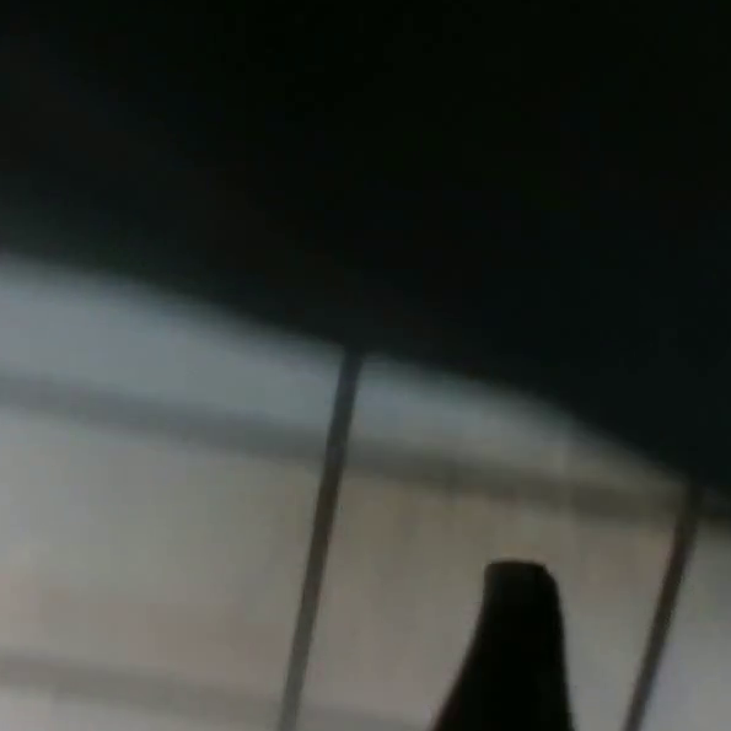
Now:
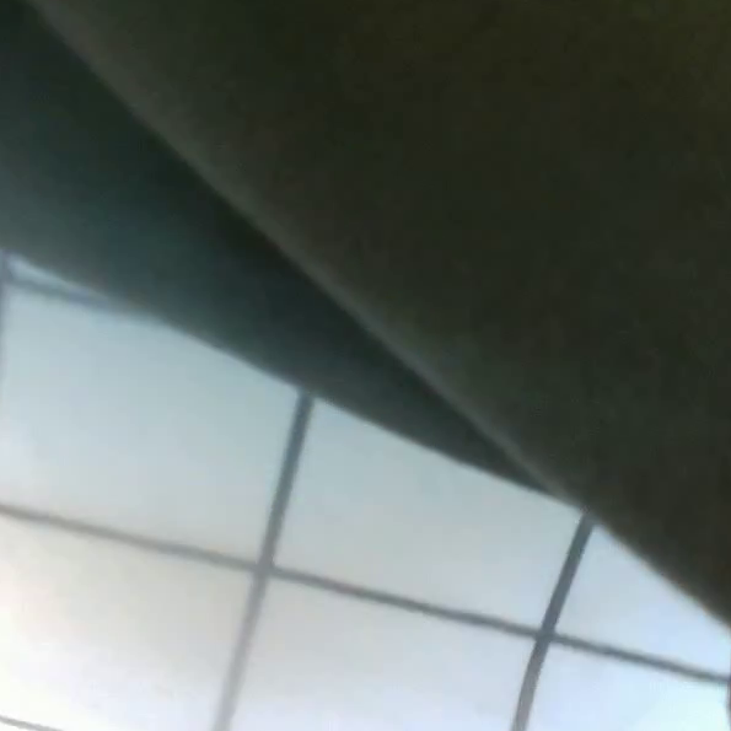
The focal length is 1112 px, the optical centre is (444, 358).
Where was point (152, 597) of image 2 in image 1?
out of view
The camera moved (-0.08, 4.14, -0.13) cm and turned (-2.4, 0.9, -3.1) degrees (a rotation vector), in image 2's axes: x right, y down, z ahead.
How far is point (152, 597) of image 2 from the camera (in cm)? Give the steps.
Same point in image 1: out of view, so can't triangulate
Depth by eye ≈ 17.2 cm
